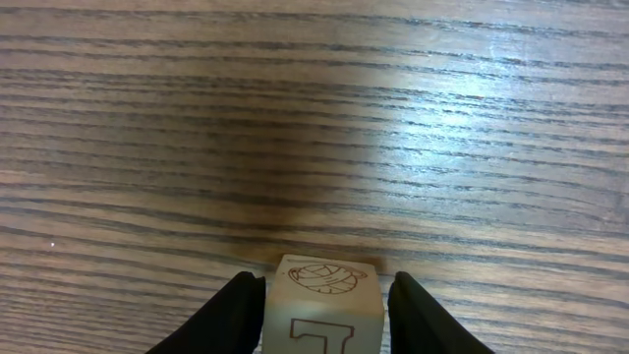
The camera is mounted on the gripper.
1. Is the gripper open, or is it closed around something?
The gripper is closed around a pale, cream-coloured object.
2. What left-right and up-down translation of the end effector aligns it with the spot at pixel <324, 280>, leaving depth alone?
0.1 in to the right and 0.2 in up.
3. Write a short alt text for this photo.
Black gripper and pale object above wood-grain surface
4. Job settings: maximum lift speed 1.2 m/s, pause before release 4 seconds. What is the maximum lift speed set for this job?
1.2 m/s
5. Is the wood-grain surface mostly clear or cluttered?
Mostly clear
